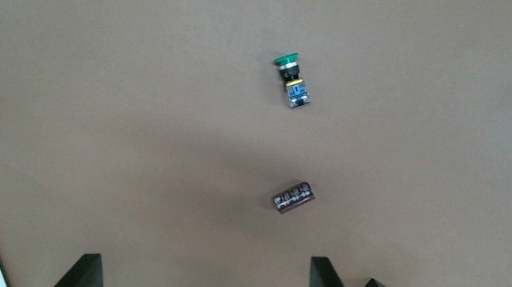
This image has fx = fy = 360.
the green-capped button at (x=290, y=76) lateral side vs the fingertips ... right
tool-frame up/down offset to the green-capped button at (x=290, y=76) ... 0.107 meters up
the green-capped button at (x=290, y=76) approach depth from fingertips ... 0.378 meters
